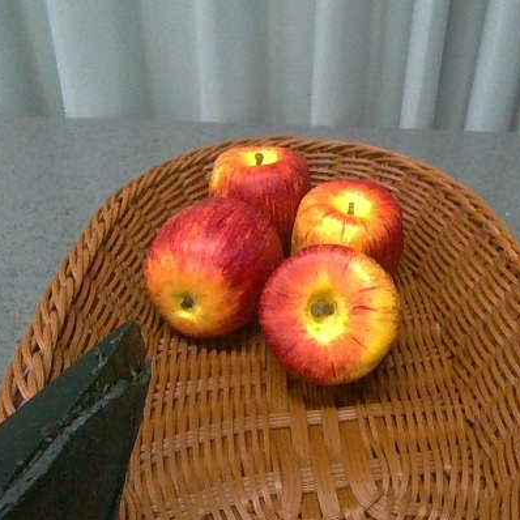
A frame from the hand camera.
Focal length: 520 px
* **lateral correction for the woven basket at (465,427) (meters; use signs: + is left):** -0.07
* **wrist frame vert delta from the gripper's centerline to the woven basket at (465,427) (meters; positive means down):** +0.14
